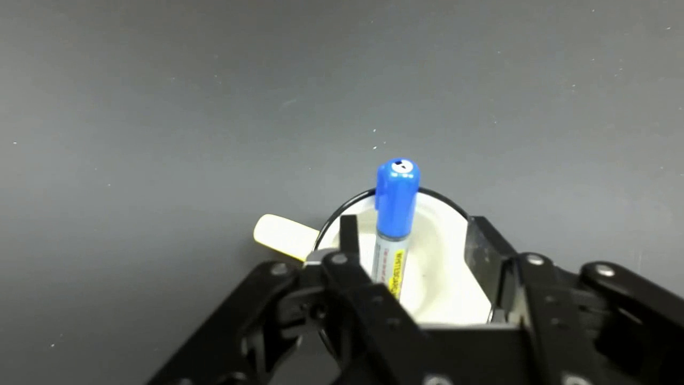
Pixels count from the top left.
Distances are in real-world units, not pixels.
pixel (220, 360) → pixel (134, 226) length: 0.20 m.
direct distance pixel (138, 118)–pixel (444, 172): 0.21 m.
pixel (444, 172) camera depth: 0.29 m.
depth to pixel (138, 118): 0.26 m.
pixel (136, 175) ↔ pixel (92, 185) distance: 0.03 m.
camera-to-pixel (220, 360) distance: 0.08 m.
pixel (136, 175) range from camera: 0.25 m.
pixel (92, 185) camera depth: 0.25 m.
